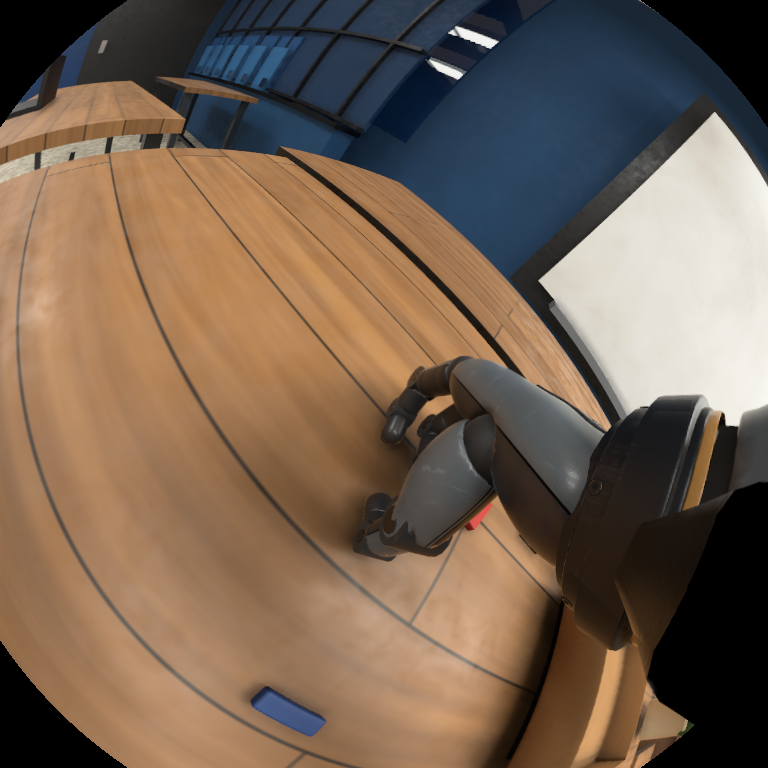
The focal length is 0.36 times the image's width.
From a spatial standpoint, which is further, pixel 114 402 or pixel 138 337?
pixel 138 337

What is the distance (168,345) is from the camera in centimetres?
12.6

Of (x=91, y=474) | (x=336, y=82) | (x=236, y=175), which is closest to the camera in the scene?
(x=91, y=474)

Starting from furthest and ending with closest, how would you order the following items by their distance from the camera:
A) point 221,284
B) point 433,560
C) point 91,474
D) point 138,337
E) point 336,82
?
point 336,82 > point 221,284 > point 433,560 > point 138,337 > point 91,474

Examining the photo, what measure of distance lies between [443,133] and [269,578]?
221.9cm

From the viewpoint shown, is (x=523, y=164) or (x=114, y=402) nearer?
(x=114, y=402)

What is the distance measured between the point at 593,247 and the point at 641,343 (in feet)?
1.867

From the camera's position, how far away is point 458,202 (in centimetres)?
152.7

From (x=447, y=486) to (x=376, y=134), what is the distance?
7.955 feet

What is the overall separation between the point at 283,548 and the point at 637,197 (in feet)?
5.751

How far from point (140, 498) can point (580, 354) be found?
5.681ft

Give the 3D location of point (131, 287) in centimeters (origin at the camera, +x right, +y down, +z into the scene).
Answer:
(-16.8, -6.4, 12.3)

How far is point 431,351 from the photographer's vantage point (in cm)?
28.1

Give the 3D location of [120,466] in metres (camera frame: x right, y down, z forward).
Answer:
(-0.120, 0.038, 0.082)

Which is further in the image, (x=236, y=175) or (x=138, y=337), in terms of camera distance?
(x=236, y=175)

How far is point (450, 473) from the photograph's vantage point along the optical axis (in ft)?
0.269

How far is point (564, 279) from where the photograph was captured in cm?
115.5

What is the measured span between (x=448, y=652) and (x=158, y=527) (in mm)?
177

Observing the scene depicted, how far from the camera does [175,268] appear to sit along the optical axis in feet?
0.499

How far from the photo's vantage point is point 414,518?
0.090 meters

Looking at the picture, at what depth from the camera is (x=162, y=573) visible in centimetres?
7.1

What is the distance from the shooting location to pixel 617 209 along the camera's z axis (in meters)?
0.830

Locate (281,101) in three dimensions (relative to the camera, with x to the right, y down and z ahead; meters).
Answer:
(-0.763, -2.104, 1.196)
